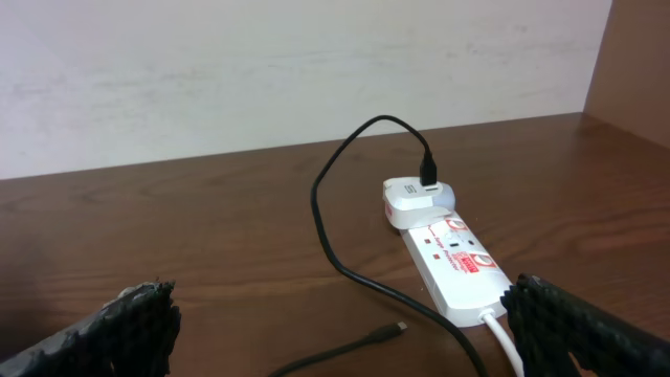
What lateral correction lines the TCP up with the white adapter at (466,281)?
A) 11.2 centimetres right
B) 11.2 centimetres left
A

Along the approach axis only, how far from the fingertips to the white adapter at (466,281)?
A) 15.5 centimetres
B) 143.0 centimetres
C) 68.1 centimetres
D) 32.5 centimetres
A

